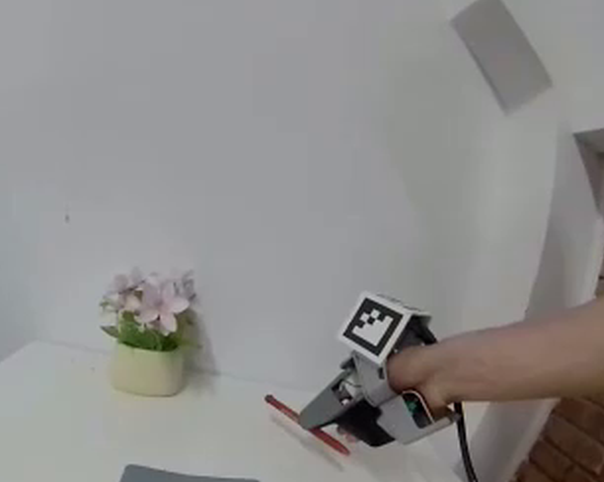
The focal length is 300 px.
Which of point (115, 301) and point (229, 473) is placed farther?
point (115, 301)

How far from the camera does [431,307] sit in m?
0.659

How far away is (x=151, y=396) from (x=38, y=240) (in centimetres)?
39.6

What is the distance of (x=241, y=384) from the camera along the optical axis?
52.5cm

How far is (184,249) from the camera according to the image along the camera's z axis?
532 millimetres

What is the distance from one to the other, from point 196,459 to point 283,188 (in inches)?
18.74

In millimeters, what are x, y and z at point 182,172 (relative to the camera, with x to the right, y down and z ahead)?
(-210, -134, 536)

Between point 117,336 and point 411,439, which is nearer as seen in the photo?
point 411,439

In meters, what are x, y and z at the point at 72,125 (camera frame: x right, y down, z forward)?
(-0.417, -0.258, 0.486)

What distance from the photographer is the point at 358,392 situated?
1.042 feet

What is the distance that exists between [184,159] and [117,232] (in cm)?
18.5

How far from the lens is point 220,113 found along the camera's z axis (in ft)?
1.826

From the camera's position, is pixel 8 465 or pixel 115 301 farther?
pixel 115 301

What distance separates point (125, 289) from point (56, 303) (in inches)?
8.50

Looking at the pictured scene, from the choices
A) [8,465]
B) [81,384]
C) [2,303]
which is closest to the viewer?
[8,465]

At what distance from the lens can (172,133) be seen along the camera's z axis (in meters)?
0.534

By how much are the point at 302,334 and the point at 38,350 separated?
0.536 meters

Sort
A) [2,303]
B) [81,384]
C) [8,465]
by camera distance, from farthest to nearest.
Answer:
[2,303], [81,384], [8,465]

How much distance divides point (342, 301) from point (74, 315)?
547mm

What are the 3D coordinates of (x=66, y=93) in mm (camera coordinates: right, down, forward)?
(-430, -330, 485)

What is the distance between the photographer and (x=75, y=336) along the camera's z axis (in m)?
0.468

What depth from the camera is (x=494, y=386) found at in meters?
0.263

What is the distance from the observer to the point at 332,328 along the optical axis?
0.600 meters
